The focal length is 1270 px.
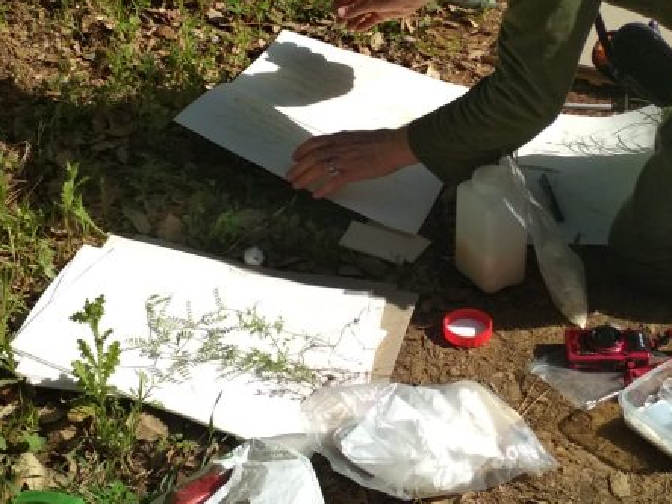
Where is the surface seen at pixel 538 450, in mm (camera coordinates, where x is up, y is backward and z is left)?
(-407, -2656, -417)

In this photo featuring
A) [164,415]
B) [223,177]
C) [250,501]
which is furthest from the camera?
[223,177]

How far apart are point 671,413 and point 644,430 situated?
10cm

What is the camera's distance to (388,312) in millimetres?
3002

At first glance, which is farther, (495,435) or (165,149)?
(165,149)

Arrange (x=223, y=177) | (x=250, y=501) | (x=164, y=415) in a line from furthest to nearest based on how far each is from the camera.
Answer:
(x=223, y=177) > (x=164, y=415) > (x=250, y=501)

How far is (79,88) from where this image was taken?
3.54 metres

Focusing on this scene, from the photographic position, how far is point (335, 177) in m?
2.99

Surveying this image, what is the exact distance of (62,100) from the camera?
3478 mm

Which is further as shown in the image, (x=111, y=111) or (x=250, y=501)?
(x=111, y=111)

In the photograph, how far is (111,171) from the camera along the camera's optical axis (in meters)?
3.36

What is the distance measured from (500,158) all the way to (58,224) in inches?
43.3

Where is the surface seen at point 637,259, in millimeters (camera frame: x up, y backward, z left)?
(-17, -3011, -716)

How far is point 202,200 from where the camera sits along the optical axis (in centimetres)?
329

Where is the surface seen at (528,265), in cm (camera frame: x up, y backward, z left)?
(-3, -317, -48)

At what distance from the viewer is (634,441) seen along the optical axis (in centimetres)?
273

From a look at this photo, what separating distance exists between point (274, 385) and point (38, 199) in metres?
0.88

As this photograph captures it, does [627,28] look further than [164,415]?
Yes

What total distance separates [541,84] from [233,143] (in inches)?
38.7

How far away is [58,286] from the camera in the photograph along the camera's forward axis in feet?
9.76

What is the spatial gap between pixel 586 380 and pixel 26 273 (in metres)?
1.32

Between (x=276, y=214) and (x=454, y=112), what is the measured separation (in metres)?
0.65

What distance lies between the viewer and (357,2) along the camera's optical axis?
335cm
